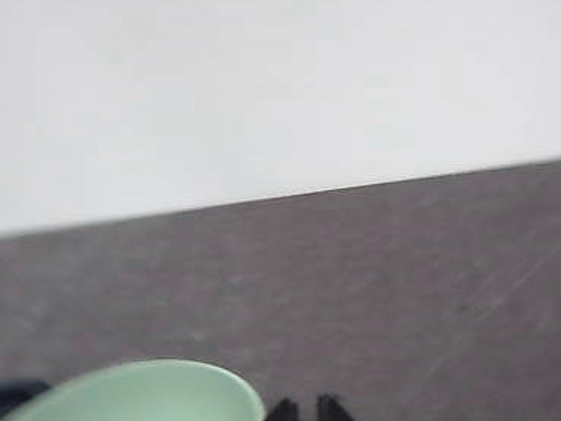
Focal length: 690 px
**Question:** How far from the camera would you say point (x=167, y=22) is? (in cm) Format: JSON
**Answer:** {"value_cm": 68.3}

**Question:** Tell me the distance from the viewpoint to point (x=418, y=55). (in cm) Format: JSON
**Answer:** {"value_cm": 67.6}

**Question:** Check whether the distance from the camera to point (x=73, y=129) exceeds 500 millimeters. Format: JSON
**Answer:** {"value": true}

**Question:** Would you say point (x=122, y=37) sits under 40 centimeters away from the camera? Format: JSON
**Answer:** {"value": false}

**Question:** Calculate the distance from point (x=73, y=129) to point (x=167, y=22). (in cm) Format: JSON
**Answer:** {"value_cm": 15.0}

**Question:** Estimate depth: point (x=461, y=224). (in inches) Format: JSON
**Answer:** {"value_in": 23.0}

